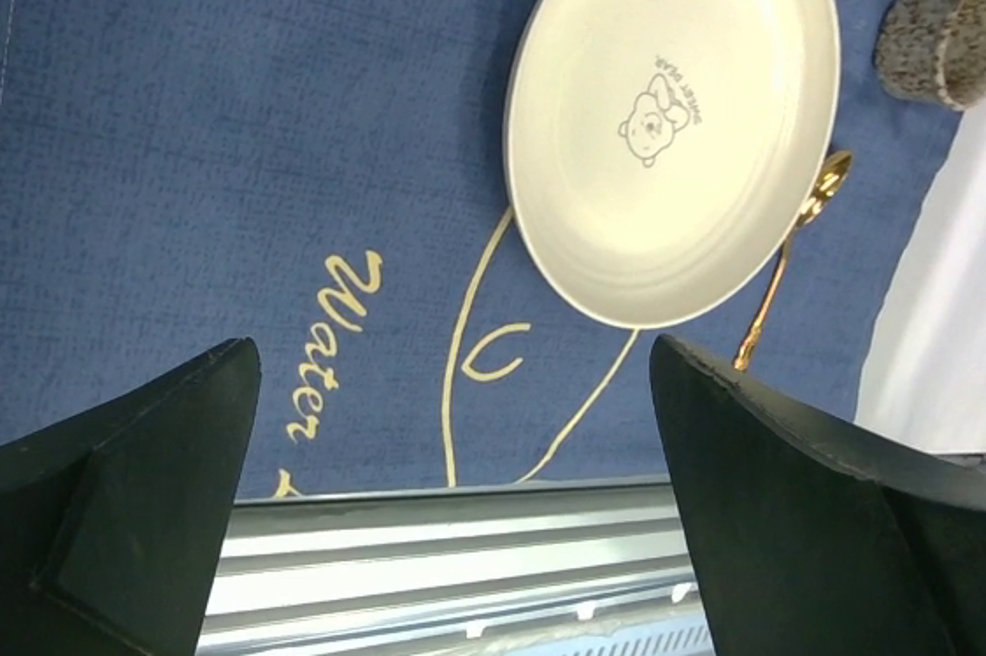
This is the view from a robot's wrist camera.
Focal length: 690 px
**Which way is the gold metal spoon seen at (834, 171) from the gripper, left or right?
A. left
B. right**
B.

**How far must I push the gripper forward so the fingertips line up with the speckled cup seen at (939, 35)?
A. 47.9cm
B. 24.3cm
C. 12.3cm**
B.

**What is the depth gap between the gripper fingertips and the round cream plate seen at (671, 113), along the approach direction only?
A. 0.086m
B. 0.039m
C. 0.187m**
C.

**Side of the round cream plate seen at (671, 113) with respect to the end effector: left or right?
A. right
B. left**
A.

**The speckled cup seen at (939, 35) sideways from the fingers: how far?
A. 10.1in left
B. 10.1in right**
B.

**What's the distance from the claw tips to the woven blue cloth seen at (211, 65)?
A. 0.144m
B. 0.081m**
A.

